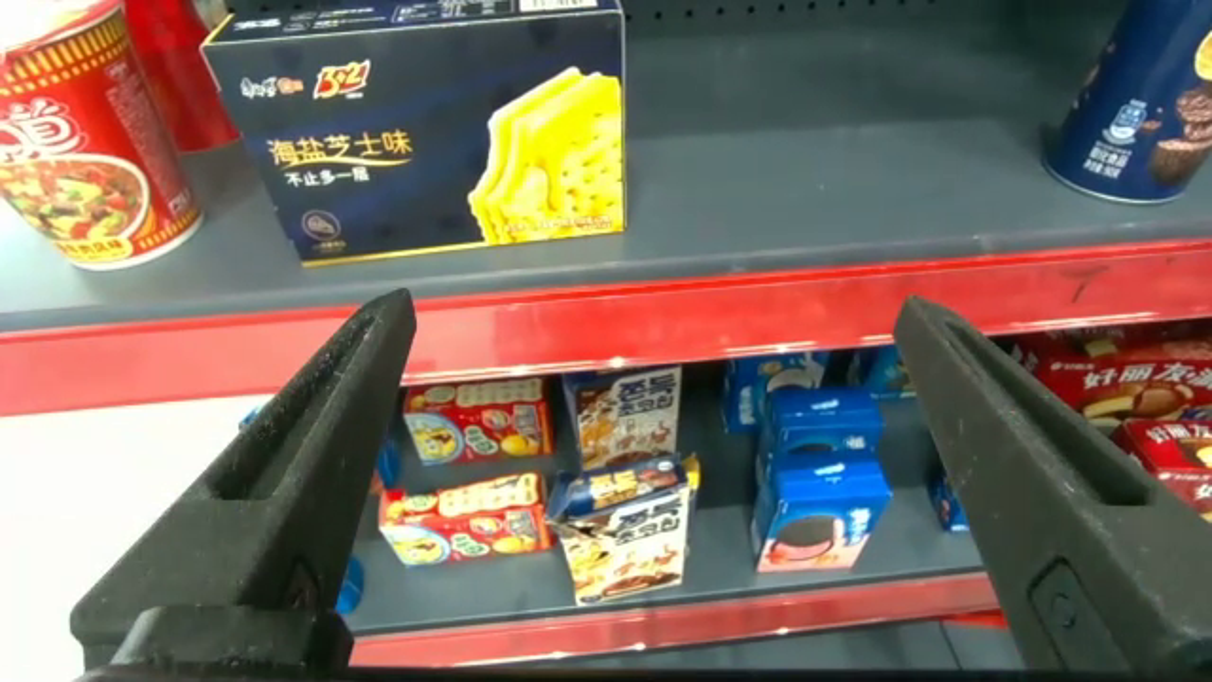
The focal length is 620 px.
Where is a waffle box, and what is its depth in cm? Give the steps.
Location: (427, 112)
Endpoints: (244, 142), (621, 106)
Apparent size = √((621 − 244)² + (142 − 106)²) = 379 px
True size ≈ 15.7 cm
Depth = focal length × true size ÷ apparent size = 620 × 15.7 ÷ 379 = 25.7 cm
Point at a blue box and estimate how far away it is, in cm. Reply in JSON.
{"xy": [822, 501], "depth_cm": 51.7}
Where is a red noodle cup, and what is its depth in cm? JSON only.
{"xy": [95, 186], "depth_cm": 27.5}
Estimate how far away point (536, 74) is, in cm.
24.6
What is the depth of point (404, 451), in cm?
69.4
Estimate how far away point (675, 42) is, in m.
0.471
